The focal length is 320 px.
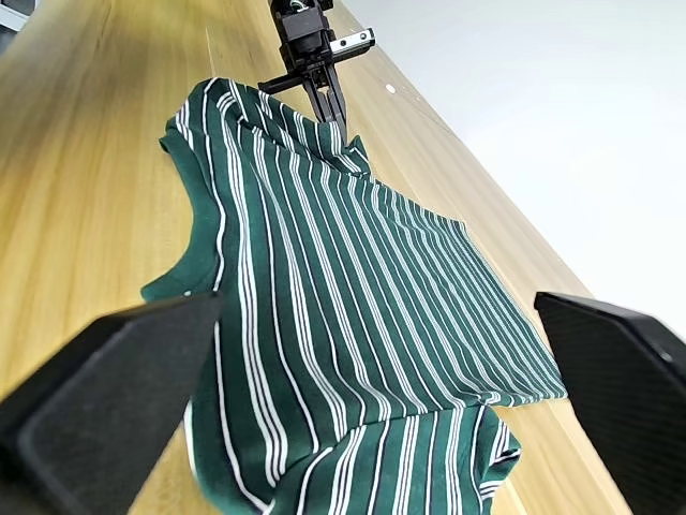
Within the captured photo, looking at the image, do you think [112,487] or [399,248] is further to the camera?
[399,248]

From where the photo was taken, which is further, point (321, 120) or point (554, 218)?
point (554, 218)

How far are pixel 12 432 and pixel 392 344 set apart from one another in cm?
22.9

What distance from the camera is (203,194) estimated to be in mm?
225

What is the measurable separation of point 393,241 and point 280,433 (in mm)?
241

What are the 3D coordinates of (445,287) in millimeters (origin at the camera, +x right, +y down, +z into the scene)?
(104, 13, 358)

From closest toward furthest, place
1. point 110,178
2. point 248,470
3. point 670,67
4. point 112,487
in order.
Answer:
point 112,487
point 248,470
point 110,178
point 670,67

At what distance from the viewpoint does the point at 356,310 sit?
0.811 feet

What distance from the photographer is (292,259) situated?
23.8 cm

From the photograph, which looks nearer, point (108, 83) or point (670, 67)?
point (108, 83)

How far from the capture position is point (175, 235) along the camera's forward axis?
0.663ft

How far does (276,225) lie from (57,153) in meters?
0.13

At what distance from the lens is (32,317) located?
0.14m

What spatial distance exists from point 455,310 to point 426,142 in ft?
1.56

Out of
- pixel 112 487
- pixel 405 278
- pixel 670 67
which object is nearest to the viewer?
pixel 112 487

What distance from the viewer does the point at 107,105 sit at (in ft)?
0.77

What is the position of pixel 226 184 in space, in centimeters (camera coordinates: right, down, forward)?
(-9.1, -6.7, 23.9)

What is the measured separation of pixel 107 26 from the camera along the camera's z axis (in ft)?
0.95

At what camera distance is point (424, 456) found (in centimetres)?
20.1

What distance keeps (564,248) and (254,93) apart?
724 millimetres

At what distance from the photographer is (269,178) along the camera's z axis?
10.95 inches

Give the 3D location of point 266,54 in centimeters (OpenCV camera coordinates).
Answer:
(-11.9, -31.2, 45.9)

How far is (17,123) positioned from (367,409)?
0.868ft
